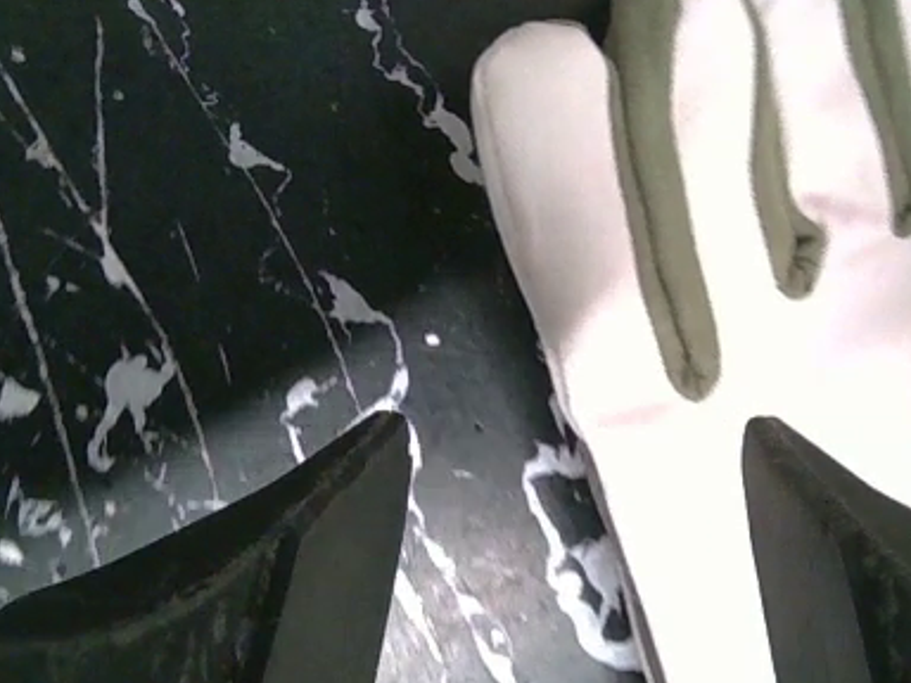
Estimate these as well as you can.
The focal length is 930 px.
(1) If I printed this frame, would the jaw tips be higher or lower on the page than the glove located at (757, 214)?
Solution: Lower
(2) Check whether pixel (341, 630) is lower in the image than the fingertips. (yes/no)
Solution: Yes
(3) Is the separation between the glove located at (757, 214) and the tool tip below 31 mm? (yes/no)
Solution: No
